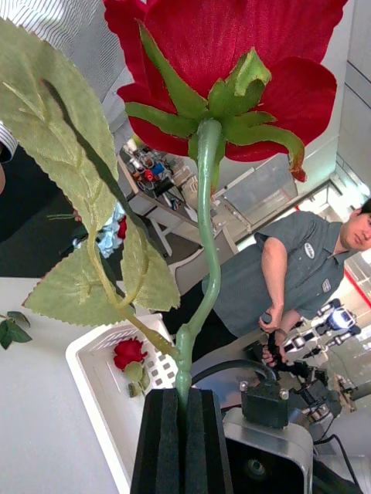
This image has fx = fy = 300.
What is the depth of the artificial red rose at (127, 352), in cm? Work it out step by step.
Physical span ≈ 7.4 cm
Endpoints: (113, 359), (142, 346)
Apparent span = √((142 − 113)² + (359 − 346)²) = 32 px
Distance = focal length × physical span / apparent span = 300 × 7.4 / 32 = 69.4 cm
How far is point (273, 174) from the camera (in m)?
4.248
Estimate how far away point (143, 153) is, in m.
2.354
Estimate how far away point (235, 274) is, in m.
1.383
